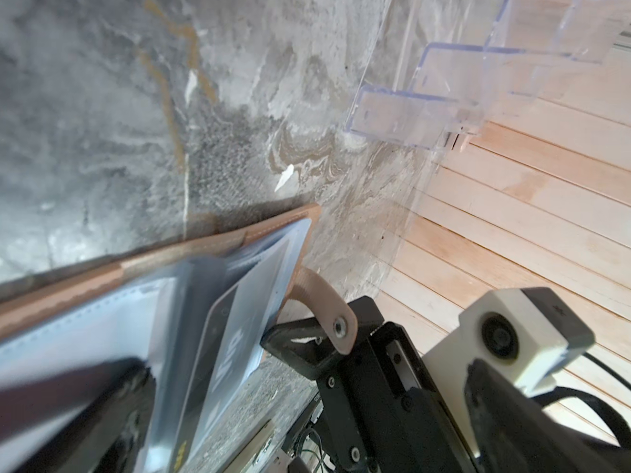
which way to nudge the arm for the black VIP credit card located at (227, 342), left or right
Pretty sure it's left.
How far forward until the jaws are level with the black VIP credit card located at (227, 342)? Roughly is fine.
Estimated 30 mm.
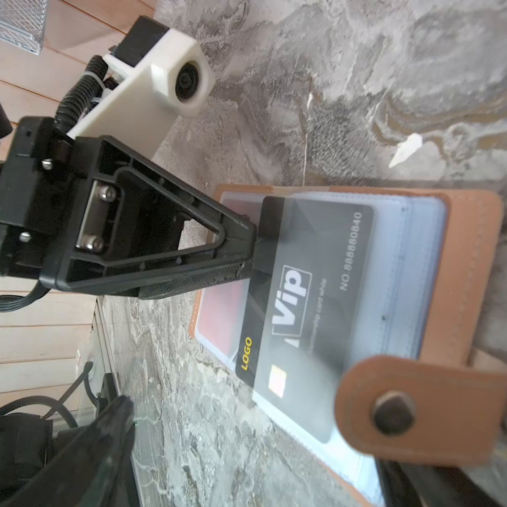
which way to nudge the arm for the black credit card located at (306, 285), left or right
Pretty sure it's right.
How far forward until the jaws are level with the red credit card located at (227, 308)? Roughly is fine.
Estimated 70 mm.
